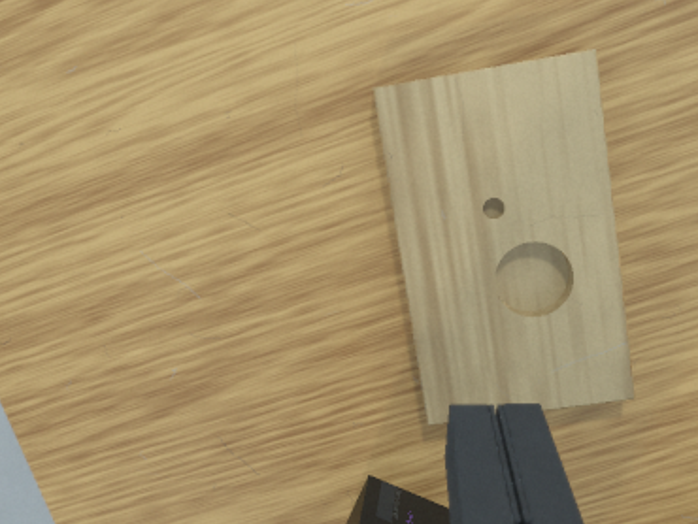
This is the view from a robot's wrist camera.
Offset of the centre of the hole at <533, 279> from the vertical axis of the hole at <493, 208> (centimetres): 2.3 centimetres
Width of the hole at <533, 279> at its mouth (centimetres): 2.1 centimetres
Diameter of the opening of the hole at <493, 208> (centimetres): 0.6 centimetres
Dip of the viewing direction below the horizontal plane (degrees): 76 deg
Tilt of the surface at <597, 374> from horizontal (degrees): 0 deg
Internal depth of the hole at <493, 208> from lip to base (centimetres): 0.3 centimetres
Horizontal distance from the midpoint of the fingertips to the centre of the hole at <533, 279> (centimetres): 2.5 centimetres
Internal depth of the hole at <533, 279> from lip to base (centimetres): 0.5 centimetres
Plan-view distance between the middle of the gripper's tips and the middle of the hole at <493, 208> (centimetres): 3.5 centimetres
